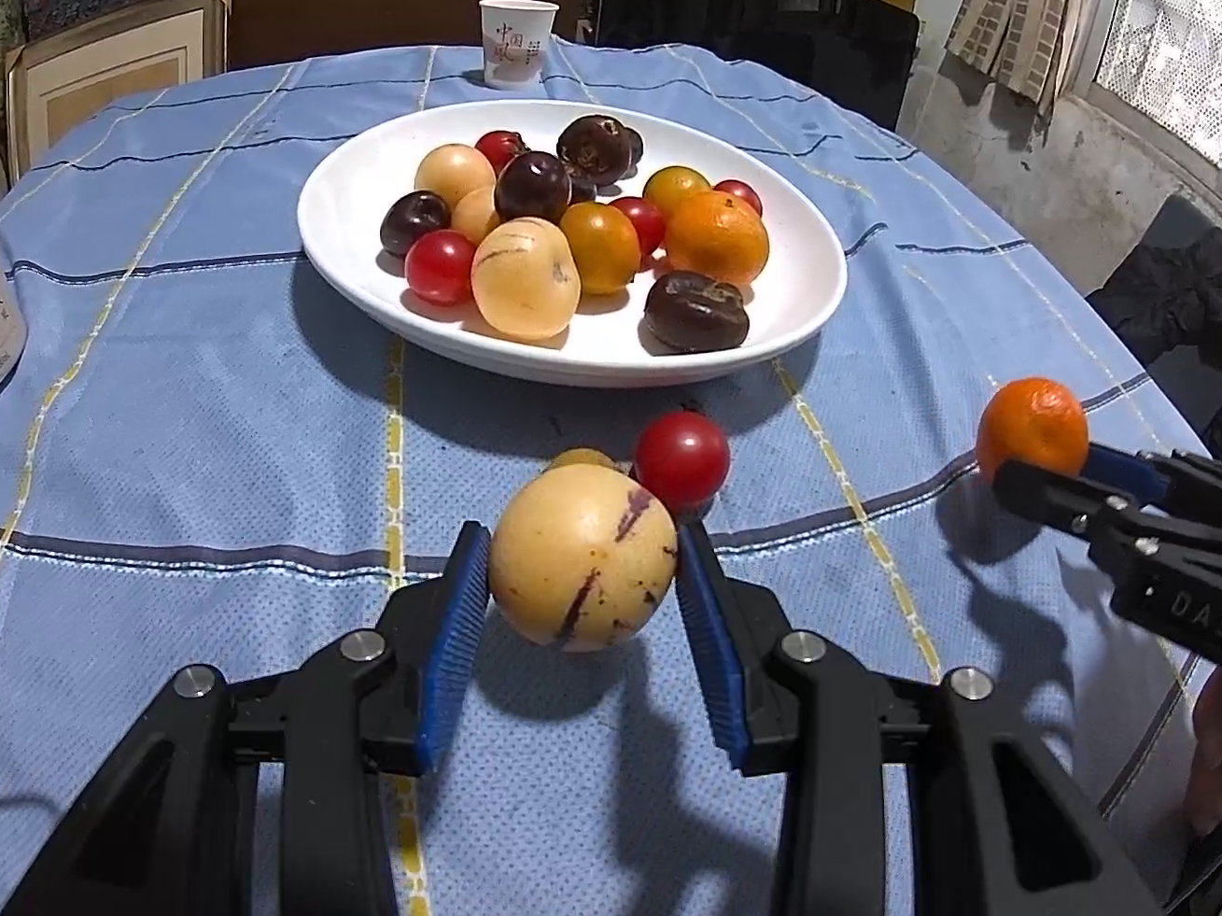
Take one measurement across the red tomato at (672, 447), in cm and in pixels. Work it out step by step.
Physical span ≈ 3.0 cm
Edges: (649, 423), (716, 493)
Span in pixels = √((716 - 649)² + (493 - 423)²) = 97 px
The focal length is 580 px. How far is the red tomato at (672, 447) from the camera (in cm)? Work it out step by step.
Distance = focal length × physical span / span in pixels = 580 × 3.0 / 97 = 17.9 cm
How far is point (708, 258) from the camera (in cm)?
23.2
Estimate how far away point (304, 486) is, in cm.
16.6
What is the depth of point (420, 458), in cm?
18.0
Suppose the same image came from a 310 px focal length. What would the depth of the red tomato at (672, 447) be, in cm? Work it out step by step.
Distance = focal length × physical span / span in pixels = 310 × 3.0 / 97 = 9.6 cm
